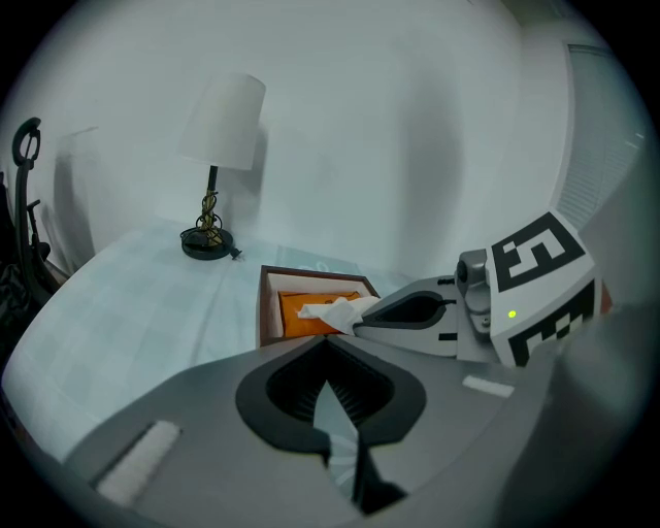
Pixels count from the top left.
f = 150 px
Depth to point (x=288, y=198), please. Reply in plain English. Its depth is about 413 millimetres.
Depth estimate for point (x=292, y=326), please. Reply in plain English. It's roughly 168 millimetres from the lens.
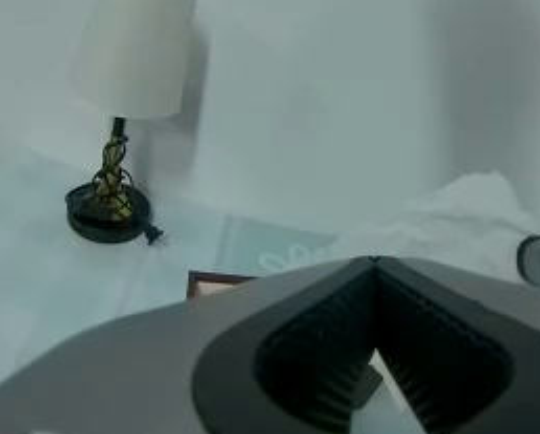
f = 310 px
Depth to point (x=338, y=170), please. Reply in plain English. Its depth is about 586 millimetres.
Depth estimate for point (x=147, y=22), please. Reply in plain English. It's roughly 330 millimetres from the lens.
